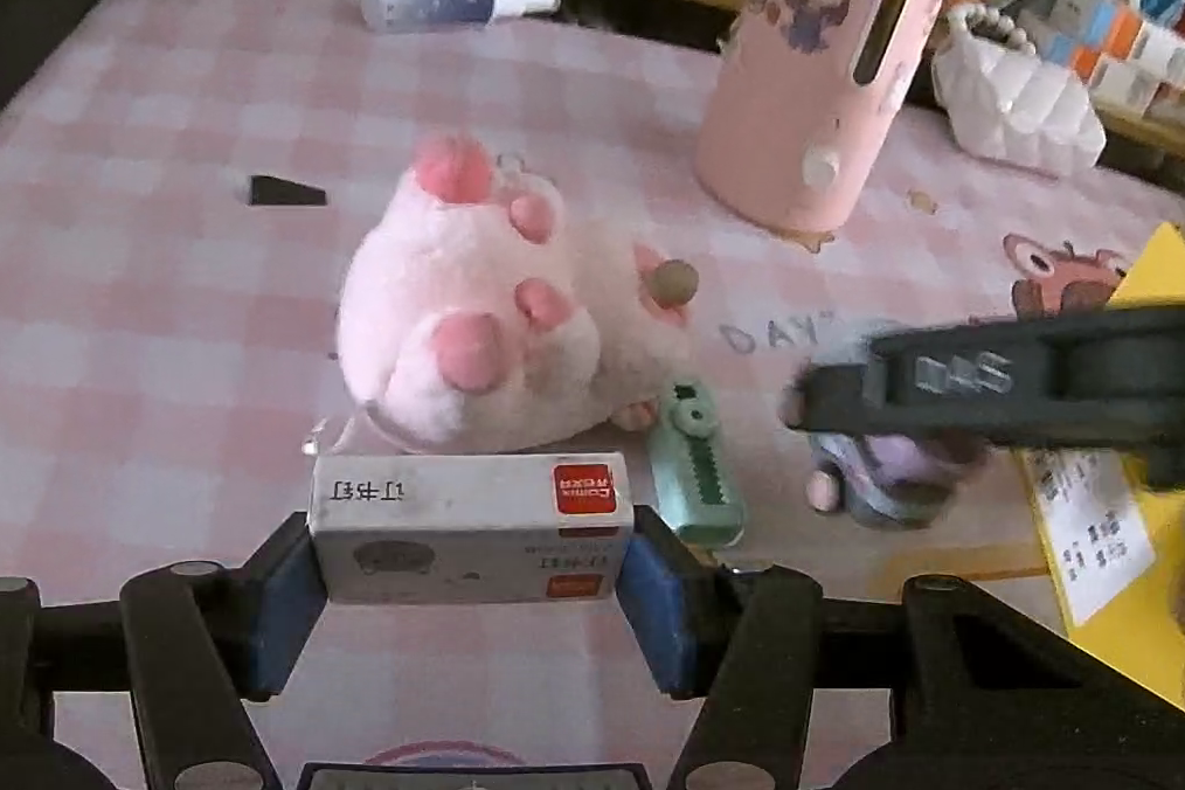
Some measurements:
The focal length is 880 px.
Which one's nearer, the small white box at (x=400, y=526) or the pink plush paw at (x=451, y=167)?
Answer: The small white box
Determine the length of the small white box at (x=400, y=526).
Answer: 4.7cm
